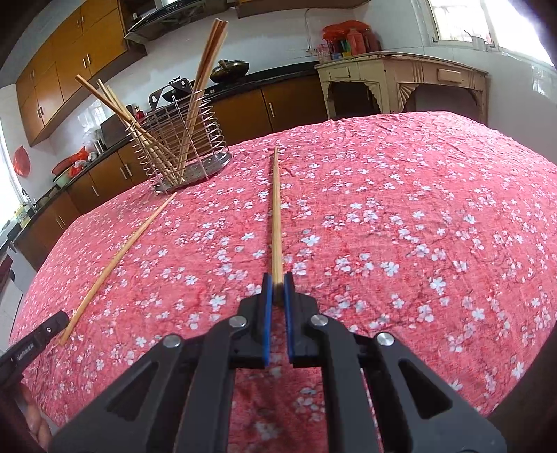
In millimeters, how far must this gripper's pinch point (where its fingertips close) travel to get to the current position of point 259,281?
17

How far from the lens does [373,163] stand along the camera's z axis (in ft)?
0.750

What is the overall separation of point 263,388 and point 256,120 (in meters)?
1.455

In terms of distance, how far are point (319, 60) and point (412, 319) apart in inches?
82.58

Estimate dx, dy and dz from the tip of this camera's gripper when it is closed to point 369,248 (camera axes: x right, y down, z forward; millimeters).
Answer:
(62, -22, 9)

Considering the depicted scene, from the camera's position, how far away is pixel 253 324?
0.262 feet

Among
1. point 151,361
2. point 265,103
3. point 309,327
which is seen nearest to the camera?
point 151,361

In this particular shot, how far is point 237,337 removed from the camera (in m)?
0.072

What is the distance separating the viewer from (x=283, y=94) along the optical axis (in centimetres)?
121.7

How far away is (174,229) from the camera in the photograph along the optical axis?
0.719 ft

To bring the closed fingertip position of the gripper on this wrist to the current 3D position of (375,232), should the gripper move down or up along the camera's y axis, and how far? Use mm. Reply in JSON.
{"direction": "up", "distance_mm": 33}

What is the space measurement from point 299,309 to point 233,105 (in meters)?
1.422

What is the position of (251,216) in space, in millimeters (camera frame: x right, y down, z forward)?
(-25, -11, 202)

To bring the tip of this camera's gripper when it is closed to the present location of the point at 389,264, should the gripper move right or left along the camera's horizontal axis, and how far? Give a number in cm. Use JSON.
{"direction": "right", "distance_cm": 7.1}

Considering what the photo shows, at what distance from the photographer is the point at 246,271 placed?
0.489ft

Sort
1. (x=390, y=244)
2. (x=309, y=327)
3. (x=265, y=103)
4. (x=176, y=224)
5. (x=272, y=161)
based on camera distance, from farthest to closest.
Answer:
(x=265, y=103)
(x=272, y=161)
(x=176, y=224)
(x=390, y=244)
(x=309, y=327)

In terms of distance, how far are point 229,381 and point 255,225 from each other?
144mm

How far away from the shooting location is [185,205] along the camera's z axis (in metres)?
0.260

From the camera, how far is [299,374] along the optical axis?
0.088 metres

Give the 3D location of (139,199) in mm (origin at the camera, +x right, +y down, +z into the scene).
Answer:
(-264, -54, 343)

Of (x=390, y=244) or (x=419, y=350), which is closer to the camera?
(x=419, y=350)

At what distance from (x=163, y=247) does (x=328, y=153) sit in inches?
9.44

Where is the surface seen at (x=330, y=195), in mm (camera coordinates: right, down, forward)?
(50, -31, 198)

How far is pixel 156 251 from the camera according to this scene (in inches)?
7.71

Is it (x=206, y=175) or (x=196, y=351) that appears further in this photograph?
(x=206, y=175)

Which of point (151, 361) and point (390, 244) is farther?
point (390, 244)

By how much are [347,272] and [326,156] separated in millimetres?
188
